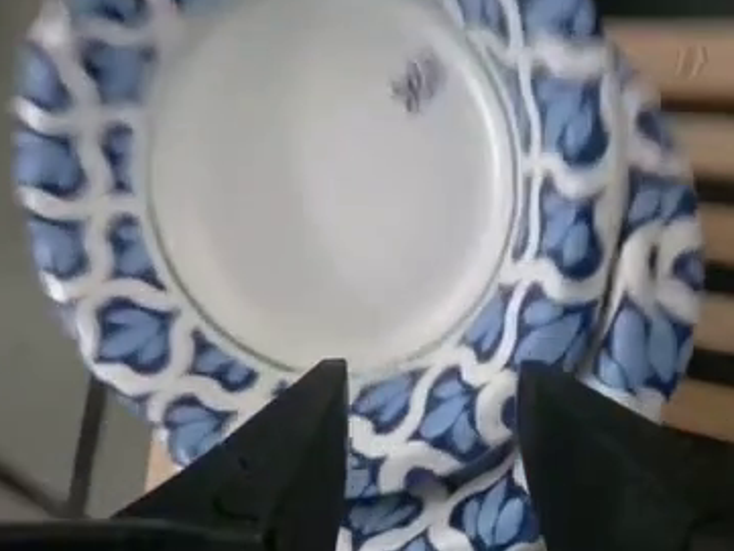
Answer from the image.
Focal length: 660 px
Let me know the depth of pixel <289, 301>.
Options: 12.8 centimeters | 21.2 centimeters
21.2 centimeters
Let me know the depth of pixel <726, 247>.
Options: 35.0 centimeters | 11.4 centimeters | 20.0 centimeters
20.0 centimeters
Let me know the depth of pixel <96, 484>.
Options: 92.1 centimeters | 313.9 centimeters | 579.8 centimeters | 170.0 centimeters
170.0 centimeters
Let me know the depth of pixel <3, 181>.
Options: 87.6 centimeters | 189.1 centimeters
189.1 centimeters
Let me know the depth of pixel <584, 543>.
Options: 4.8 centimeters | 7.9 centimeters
7.9 centimeters
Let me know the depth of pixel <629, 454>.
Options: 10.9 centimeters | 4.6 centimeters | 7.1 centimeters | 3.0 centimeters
7.1 centimeters
